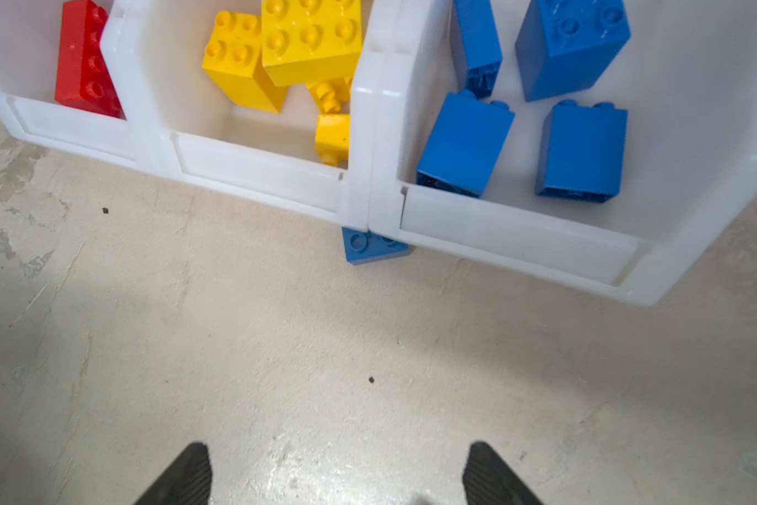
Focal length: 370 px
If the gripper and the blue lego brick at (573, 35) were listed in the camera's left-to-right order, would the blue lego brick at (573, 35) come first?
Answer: no
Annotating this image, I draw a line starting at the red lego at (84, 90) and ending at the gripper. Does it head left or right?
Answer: right
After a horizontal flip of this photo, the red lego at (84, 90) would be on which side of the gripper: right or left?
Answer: right
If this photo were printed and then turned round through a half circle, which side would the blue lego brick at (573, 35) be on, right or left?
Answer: left
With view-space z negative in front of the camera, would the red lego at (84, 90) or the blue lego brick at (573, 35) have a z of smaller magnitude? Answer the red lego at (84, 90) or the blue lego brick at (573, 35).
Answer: the blue lego brick
